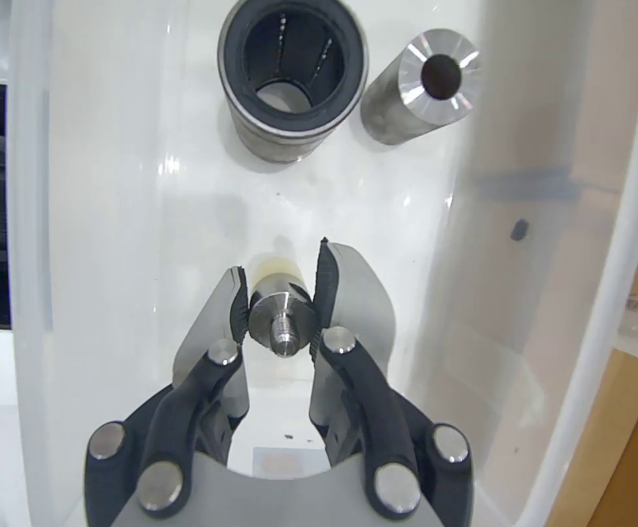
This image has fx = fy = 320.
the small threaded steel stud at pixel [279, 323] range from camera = 10.5 centimetres
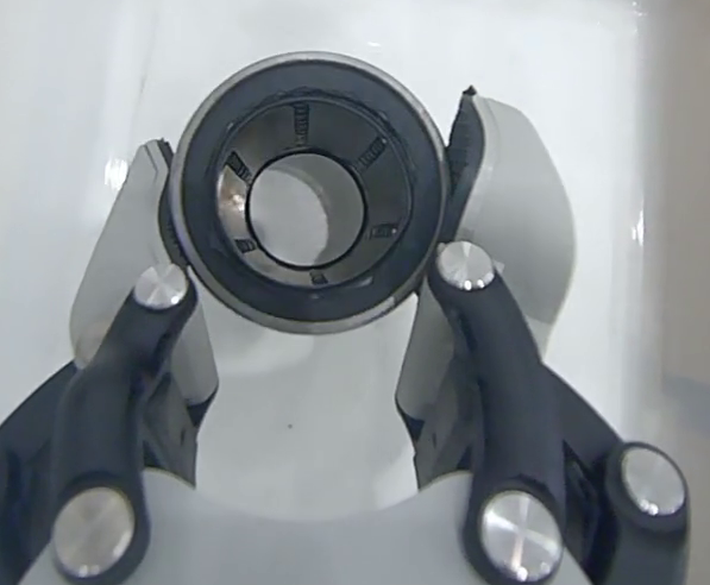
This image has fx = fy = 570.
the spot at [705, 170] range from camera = 16.2 centimetres
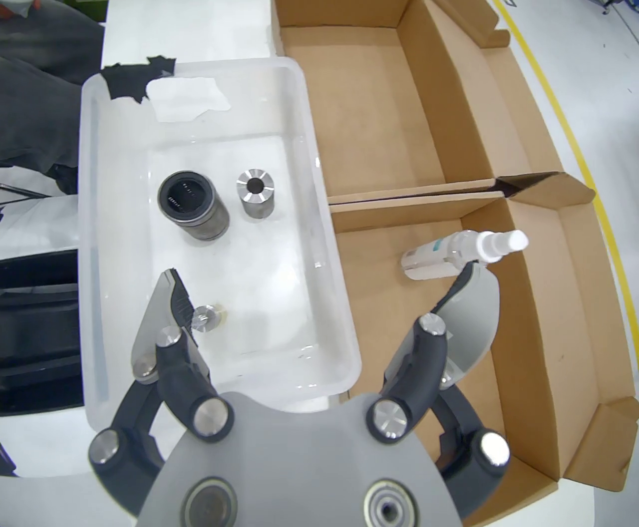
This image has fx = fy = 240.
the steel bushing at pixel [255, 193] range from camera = 25.6 centimetres
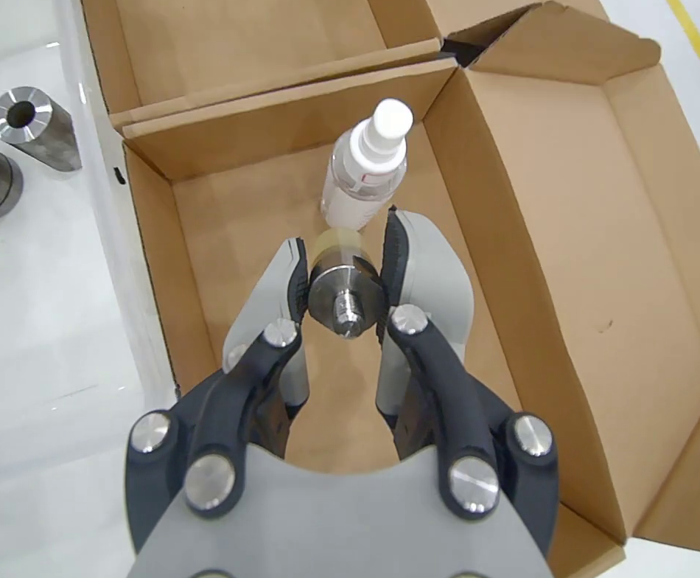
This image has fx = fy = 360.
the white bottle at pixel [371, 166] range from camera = 15.1 centimetres
